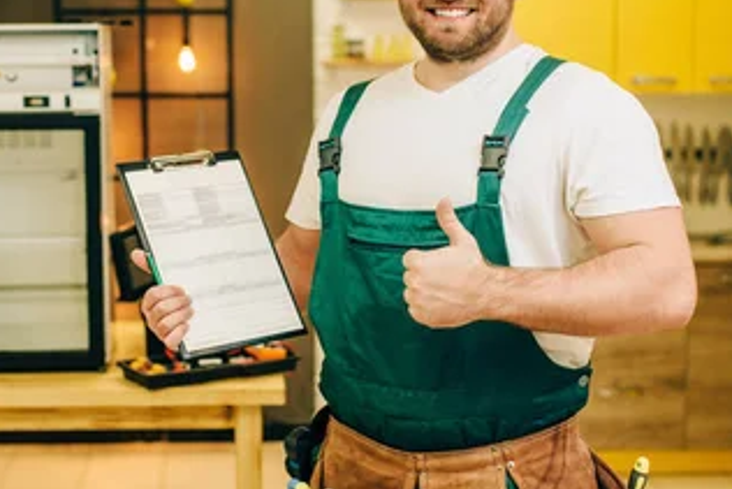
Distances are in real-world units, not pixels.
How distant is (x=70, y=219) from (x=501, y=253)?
1.77 meters

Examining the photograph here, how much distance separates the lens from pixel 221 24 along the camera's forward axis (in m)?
5.62

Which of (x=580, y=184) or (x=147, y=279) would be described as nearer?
(x=580, y=184)

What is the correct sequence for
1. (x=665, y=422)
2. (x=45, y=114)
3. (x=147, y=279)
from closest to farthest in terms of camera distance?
(x=45, y=114), (x=147, y=279), (x=665, y=422)

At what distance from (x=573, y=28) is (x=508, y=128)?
356 centimetres

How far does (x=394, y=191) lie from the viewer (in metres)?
2.02

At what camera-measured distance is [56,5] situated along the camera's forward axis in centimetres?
552

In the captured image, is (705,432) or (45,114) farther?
(705,432)

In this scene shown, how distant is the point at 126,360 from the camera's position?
321 cm

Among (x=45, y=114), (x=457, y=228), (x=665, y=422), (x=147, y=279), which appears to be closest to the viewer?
(x=457, y=228)

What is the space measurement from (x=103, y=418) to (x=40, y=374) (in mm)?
211

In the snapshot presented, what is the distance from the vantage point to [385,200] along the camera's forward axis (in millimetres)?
2026

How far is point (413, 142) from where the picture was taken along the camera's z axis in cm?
202

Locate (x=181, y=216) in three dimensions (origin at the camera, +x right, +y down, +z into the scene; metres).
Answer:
(-0.37, -0.06, 2.39)

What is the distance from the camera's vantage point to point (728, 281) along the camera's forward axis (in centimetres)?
532

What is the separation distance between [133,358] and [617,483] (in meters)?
1.61

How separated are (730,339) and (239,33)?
8.45 feet

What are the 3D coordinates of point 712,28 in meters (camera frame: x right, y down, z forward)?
(1.51, -0.95, 5.42)

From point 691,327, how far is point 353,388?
11.6 ft

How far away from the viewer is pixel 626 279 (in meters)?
1.79

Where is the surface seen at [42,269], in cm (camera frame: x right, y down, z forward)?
(-91, 7, 334)

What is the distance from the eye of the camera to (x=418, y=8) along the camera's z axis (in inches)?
77.1

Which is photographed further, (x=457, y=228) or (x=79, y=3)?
(x=79, y=3)
